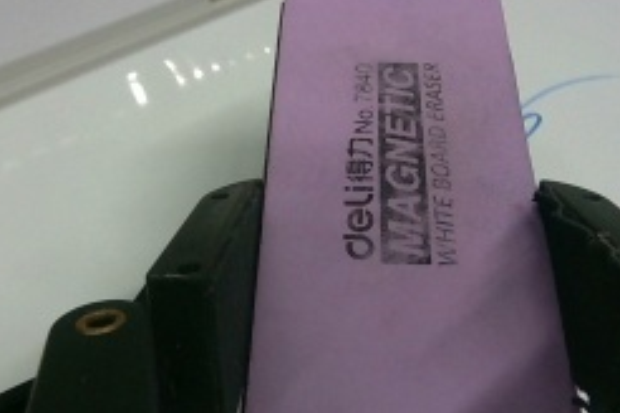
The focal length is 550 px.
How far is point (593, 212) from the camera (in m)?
0.083
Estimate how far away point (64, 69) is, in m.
0.189
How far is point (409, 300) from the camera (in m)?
0.083
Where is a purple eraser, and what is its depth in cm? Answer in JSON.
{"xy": [412, 386], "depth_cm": 7.8}
